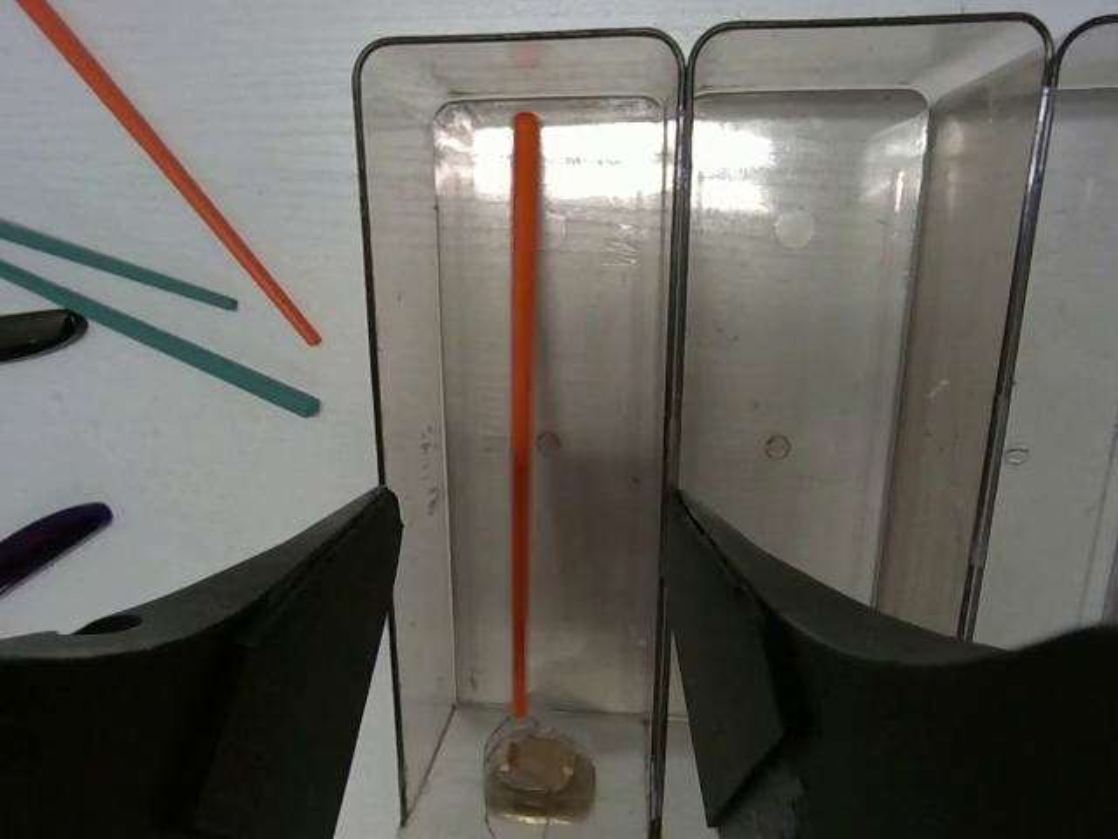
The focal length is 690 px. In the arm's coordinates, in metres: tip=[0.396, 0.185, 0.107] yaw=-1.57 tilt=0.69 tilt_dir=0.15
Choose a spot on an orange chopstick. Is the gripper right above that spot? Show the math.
Orange chopstick: pixel (519, 402)
Spot straight below the gripper: (574, 423)
Gap right in the image ~ -0.019 m
Gap up in the image ~ 0.007 m
Image right, in the arm's axes = (cos(yaw), sin(yaw)) = (cos(-1.57), sin(-1.57)) = (0.001, -1.000)
Image up, in the arm's axes = (-sin(yaw), cos(yaw)) = (1.000, 0.001)
Move = gap right * image right + gap up * image up = -0.019 * (0.001, -1.000) + 0.007 * (1.000, 0.001) = (0.007, 0.019) m
New position = tip + move = (0.396, 0.185) + (0.007, 0.019) = (0.403, 0.204) m
Length of the move = sqrt(0.007**2 + 0.019**2) = 0.02025 m
Lined up (within 0.02 m)? 0.02025 >= 0.02, so no
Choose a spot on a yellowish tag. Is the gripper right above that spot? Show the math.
Yellowish tag: pixel (540, 771)
Spot straight below the gripper: (574, 423)
Gap right in the image ~ -0.008 m
Gap up in the image ~ -0.121 m
Image right, in the arm's axes = (cos(yaw), sin(yaw)) = (cos(-1.57), sin(-1.57)) = (0.001, -1.000)
Image up, in the arm's axes = (-sin(yaw), cos(yaw)) = (1.000, 0.001)
Move = gap right * image right + gap up * image up = -0.008 * (0.001, -1.000) + (-0.121) * (1.000, 0.001) = (-0.121, 0.008) m
New position = tip + move = (0.396, 0.185) + (-0.121, 0.008) = (0.275, 0.193) m
Length of the move = sqrt((-0.121)**2 + 0.008**2) = 0.121 m
Lined up (within 0.02 m)? 0.121 >= 0.02, so no
